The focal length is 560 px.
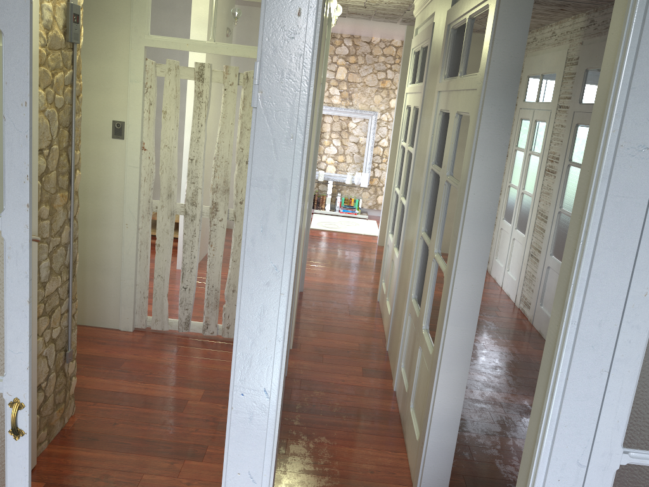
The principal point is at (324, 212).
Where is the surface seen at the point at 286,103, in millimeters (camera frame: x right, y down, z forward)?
(-85, -245, 1260)

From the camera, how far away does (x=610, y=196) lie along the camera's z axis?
128 cm

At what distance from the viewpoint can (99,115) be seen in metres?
4.11

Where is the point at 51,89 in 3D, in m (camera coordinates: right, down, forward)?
(-1.27, -0.57, 2.61)

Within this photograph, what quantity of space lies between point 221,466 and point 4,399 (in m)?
1.78

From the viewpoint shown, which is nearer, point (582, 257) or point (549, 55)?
point (582, 257)

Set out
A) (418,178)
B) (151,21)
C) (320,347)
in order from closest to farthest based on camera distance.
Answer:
(418,178) → (320,347) → (151,21)

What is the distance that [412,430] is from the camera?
125 inches

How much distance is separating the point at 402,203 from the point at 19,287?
3792 mm

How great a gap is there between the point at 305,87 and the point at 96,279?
12.0 feet

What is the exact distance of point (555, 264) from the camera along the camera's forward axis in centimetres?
515

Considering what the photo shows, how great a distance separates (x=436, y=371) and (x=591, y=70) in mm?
3451

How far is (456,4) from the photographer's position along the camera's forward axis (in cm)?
327

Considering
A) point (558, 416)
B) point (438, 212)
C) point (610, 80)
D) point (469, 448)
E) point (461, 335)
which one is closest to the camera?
point (610, 80)

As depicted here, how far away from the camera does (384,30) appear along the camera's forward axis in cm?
821

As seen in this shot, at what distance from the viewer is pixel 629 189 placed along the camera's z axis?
128 cm

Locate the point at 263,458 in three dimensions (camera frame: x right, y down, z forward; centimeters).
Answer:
(-16, 63, 144)

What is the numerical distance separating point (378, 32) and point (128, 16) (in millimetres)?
5309

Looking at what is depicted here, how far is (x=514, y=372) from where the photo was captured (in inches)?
176

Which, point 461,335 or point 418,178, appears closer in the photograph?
point 461,335

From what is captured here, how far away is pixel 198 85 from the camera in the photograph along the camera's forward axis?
13.4 feet

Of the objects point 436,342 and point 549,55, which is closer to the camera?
point 436,342

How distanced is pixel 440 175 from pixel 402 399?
150 centimetres
